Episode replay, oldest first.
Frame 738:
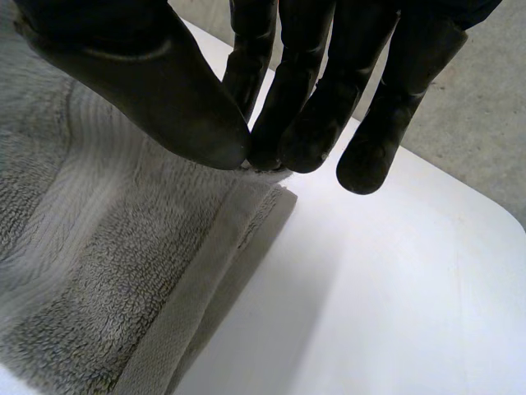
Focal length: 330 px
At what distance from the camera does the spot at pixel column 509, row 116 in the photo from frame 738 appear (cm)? 49.3 cm
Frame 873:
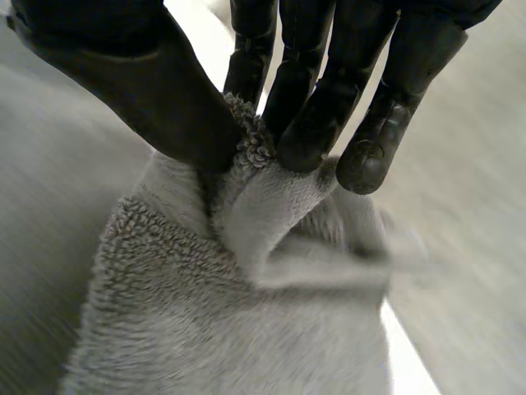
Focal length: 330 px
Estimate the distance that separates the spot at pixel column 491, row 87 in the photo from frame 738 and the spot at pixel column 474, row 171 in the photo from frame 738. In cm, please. 13.7 cm
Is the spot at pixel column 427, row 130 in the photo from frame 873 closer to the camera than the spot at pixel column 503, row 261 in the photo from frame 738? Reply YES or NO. NO
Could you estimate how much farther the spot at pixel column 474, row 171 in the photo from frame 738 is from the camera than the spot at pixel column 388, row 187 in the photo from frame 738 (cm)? 11.5 cm
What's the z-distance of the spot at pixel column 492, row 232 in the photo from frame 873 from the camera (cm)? 49.1 cm
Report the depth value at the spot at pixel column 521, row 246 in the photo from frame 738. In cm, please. 47.1 cm
